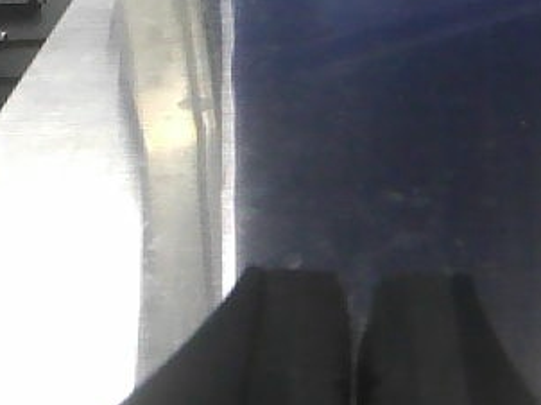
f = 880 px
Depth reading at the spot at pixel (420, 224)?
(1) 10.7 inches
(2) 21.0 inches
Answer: 1
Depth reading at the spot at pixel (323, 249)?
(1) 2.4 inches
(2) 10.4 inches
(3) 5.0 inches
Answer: 2
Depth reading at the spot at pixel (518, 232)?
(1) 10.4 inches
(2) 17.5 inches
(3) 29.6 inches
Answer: 1
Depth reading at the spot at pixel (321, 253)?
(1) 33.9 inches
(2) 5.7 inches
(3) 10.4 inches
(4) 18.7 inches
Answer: 3
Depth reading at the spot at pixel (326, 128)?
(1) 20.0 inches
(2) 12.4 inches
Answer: 2
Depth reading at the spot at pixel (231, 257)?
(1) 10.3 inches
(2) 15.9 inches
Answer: 1
